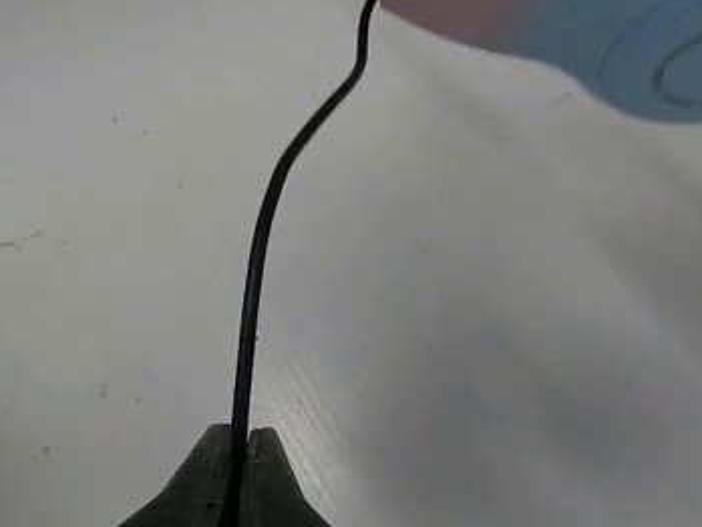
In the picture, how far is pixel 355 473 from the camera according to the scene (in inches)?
13.66

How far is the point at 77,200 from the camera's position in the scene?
0.459 meters

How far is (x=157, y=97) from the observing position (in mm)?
500

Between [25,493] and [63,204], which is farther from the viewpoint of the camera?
[63,204]

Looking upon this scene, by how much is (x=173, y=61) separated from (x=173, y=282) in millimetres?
173

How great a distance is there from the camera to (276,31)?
20.51 inches

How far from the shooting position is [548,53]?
0.206 m

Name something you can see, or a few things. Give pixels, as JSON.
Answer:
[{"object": "thin black cord", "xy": [254, 286]}]

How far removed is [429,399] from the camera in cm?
36.5

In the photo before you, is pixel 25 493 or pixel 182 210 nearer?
pixel 25 493

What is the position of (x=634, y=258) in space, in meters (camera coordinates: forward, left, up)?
(0.397, -0.136, 0.001)

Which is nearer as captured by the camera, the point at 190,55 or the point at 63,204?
the point at 63,204

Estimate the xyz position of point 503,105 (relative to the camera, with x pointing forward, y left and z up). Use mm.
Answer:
(463, -84, 87)

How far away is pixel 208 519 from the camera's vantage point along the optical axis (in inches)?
3.66

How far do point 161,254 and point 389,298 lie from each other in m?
0.128

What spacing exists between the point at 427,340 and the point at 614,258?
0.100 meters

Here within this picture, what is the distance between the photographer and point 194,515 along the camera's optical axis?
0.308 ft

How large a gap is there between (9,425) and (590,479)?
277mm
